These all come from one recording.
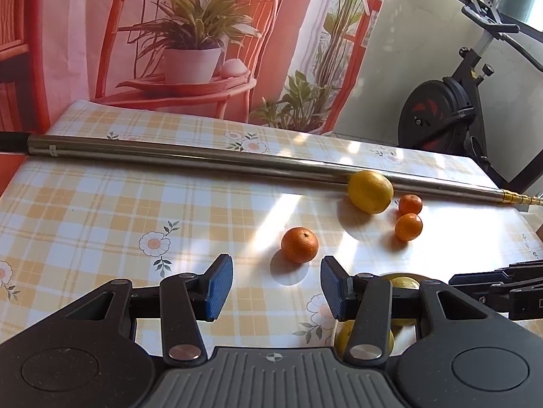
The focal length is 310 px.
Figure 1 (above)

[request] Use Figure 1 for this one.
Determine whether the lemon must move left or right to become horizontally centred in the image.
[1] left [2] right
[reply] [1]
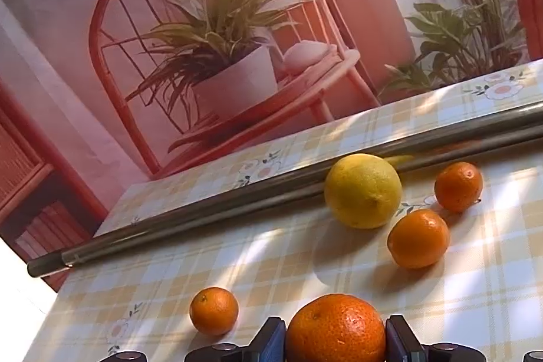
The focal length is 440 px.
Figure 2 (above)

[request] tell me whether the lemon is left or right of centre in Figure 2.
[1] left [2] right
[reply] [2]
